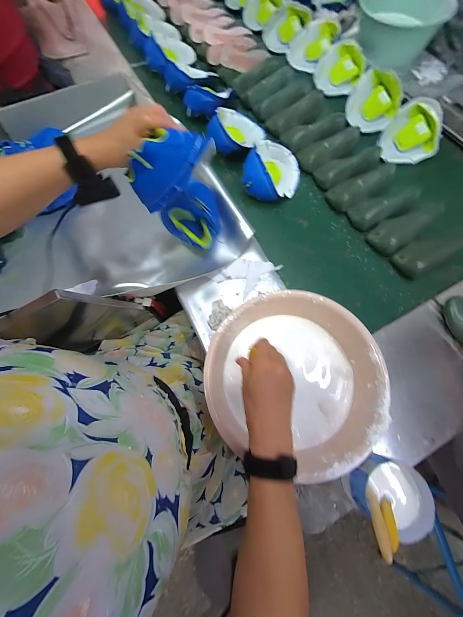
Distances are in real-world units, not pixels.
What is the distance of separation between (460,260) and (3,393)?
920 millimetres

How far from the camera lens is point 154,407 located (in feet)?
1.025

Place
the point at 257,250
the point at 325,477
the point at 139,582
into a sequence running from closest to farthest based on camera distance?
the point at 139,582 < the point at 325,477 < the point at 257,250

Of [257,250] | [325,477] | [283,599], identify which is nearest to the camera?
[283,599]

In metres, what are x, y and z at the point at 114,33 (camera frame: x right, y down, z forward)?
(-0.556, -1.311, 1.111)

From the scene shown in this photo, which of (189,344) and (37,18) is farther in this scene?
(37,18)

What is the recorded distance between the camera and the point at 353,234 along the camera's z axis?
2.244ft

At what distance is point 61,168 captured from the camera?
0.324m

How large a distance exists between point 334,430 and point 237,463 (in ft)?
0.728

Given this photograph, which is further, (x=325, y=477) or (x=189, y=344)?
(x=189, y=344)

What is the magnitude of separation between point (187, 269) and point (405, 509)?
25.19 inches

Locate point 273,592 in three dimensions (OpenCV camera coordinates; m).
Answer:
(0.040, 0.271, 0.222)

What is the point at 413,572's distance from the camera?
2.748 ft

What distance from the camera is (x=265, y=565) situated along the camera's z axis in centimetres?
23.5

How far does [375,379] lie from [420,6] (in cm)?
132.2

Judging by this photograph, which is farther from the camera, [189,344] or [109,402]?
[189,344]

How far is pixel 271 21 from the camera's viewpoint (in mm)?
1000

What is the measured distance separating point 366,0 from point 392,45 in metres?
0.172

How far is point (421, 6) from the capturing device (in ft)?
2.692

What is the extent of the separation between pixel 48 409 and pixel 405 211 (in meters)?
0.882

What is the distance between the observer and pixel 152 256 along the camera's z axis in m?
0.611

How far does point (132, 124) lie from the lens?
341mm

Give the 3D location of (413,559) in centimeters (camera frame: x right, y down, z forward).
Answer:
(69.6, 95.7, 89.0)
